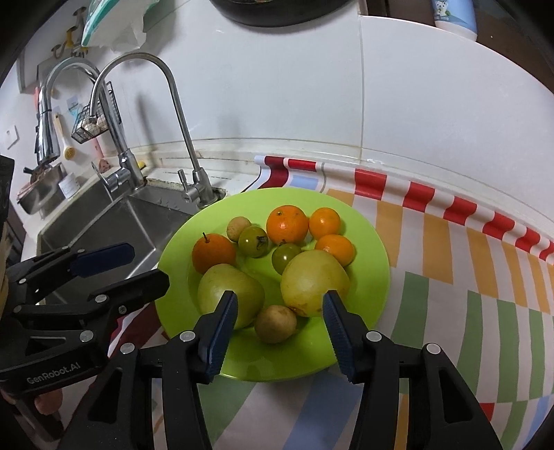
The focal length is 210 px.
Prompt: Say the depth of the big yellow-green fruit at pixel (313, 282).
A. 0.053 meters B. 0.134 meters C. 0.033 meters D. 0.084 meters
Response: B.

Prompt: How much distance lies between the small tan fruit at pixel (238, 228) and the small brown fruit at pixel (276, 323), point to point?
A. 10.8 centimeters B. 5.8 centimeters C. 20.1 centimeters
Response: A.

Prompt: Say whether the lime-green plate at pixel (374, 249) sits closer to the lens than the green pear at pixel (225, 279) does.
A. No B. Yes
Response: A.

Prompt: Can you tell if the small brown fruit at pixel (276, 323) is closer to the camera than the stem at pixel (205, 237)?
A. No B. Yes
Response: B.

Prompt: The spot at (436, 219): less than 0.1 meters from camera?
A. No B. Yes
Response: A.

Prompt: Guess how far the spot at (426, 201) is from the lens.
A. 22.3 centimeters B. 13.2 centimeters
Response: A.

